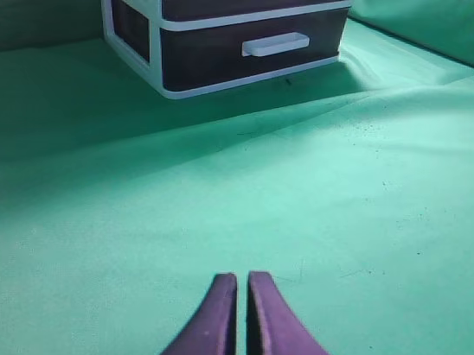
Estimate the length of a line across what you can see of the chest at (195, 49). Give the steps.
Real size ~ 36.9 cm
Edge pixels: (113, 49), (338, 49)
Apparent size = 338 - 113 = 225 px
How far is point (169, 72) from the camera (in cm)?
57.4
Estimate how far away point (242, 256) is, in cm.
38.1
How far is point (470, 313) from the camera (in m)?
0.358
